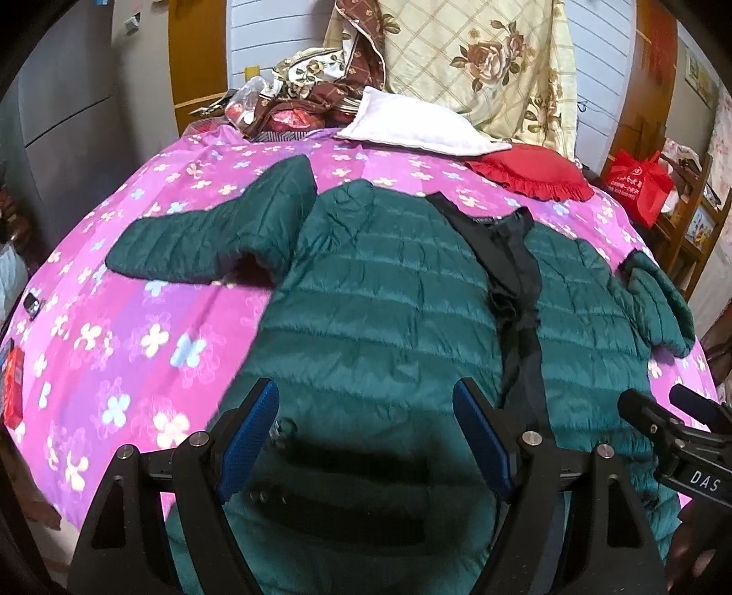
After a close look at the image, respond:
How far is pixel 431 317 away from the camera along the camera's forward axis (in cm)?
24.2

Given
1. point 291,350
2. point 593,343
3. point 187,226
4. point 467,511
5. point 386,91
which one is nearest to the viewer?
point 467,511

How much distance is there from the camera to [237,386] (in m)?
0.187

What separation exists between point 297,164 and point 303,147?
40.1cm

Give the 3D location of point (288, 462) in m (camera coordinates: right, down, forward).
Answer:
(-0.050, 0.099, 0.154)

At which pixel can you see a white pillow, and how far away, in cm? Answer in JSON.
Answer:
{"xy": [421, 128], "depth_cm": 59.6}

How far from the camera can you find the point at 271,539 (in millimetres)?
116

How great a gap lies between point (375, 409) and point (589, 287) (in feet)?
1.049

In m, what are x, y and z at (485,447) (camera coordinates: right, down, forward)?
(0.038, 0.045, 0.077)

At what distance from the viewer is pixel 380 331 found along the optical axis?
22.7 centimetres

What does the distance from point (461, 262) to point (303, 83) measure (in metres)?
0.866

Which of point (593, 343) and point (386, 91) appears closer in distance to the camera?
point (593, 343)

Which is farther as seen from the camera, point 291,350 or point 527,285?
point 527,285

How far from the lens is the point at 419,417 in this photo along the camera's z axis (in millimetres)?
182

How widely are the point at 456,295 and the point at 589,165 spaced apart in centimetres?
134.2

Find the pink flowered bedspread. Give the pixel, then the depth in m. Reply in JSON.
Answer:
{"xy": [137, 330], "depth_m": 0.239}

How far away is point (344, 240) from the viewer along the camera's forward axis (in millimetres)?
308

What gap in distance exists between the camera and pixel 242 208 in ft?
0.826

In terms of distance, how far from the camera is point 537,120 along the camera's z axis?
697mm
